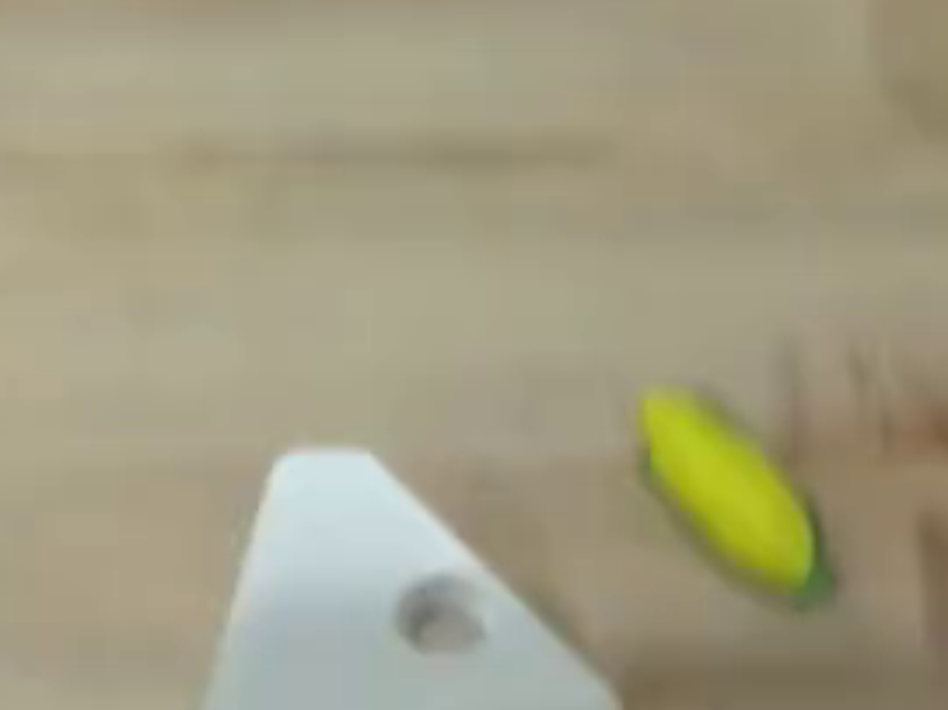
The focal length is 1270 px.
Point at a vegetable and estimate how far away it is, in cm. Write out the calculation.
Location: (725, 494)
Opposite edges: (643, 391), (818, 601)
Size in pixels = √((818 − 643)² + (601 − 391)²) = 273 px
True size ≈ 9.7 cm
Distance from the camera = focal length × true size / size in pixels = 1270 × 9.7 / 273 = 45.1 cm
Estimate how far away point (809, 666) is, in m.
0.439
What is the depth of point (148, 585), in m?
0.453
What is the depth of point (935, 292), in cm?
48.9
